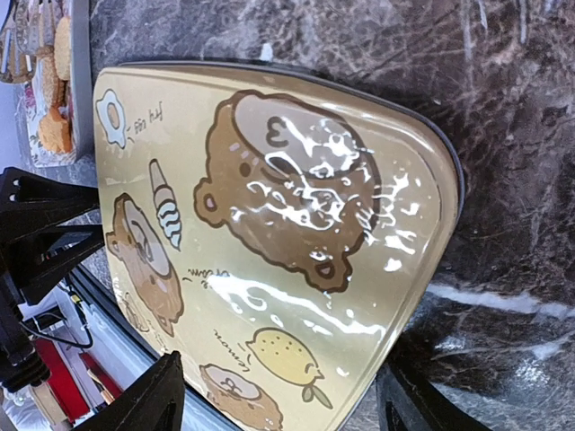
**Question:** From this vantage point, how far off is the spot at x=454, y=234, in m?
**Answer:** It's roughly 0.070 m from the lens.

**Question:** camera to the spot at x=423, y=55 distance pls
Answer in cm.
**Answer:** The camera is 6.2 cm from the spot at x=423, y=55.

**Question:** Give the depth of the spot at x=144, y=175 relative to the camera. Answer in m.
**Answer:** Roughly 0.128 m.

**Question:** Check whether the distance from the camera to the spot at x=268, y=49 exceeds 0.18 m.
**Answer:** No

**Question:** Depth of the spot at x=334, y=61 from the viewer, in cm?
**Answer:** Approximately 7.6 cm.

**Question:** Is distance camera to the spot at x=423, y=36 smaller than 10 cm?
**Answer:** Yes

